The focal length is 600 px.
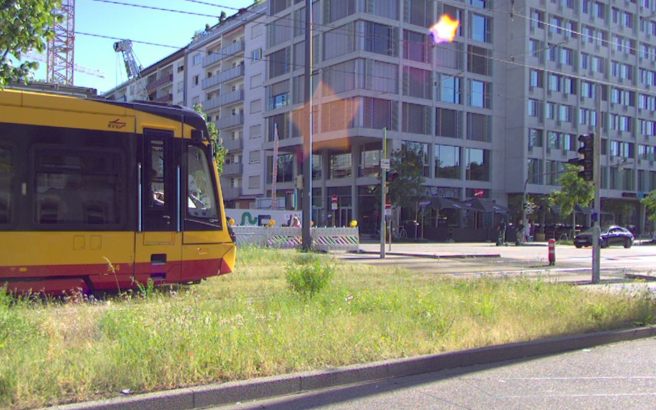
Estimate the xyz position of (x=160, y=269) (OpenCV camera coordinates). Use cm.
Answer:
(-295, 110, 1027)

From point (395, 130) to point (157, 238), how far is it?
4528 centimetres

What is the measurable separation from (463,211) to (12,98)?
179 ft

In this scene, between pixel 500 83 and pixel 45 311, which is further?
pixel 500 83

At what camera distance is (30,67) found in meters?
6.62

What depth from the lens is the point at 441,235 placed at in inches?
1950

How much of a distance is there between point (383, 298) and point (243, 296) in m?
2.11

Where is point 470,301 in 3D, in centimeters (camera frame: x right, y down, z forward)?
(201, 134, 919)

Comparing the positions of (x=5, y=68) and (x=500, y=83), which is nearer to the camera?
(x=5, y=68)

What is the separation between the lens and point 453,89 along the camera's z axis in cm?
5987

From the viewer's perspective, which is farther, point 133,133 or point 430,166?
point 430,166

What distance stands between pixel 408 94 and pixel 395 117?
2.67m

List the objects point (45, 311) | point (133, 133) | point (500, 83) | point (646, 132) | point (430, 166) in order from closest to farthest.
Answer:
1. point (45, 311)
2. point (133, 133)
3. point (430, 166)
4. point (500, 83)
5. point (646, 132)

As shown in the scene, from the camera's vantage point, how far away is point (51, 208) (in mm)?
9473

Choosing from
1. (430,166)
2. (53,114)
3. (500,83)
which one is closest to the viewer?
(53,114)

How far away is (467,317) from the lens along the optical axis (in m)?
8.02

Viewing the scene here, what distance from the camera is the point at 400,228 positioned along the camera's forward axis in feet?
162

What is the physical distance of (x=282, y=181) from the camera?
217 feet

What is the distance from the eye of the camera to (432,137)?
5710 centimetres

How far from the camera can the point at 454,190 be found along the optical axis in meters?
59.5

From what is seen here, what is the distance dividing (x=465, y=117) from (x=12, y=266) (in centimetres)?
5544

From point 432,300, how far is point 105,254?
5.67 m

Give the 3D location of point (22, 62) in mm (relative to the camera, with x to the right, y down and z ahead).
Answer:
(-3519, -1587, 6531)
